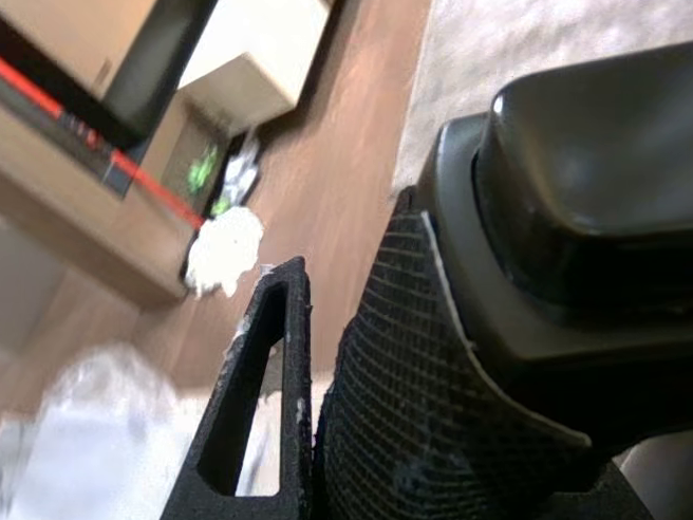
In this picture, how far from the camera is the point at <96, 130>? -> 251.4cm
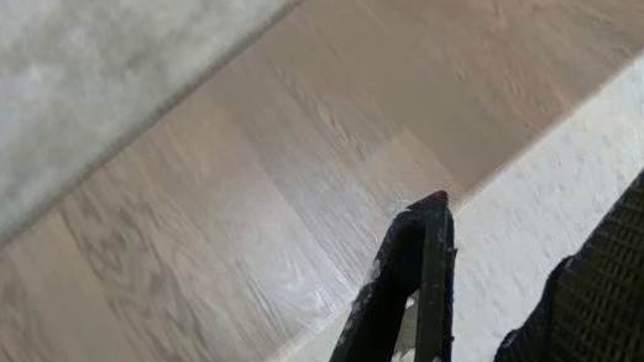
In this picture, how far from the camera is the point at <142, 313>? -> 152.9cm
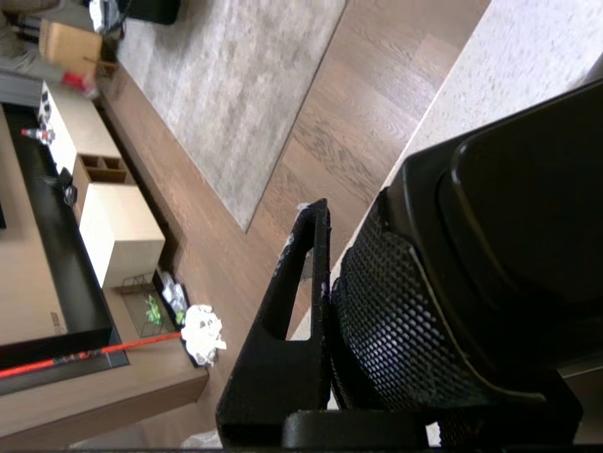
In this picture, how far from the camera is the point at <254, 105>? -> 208.8cm
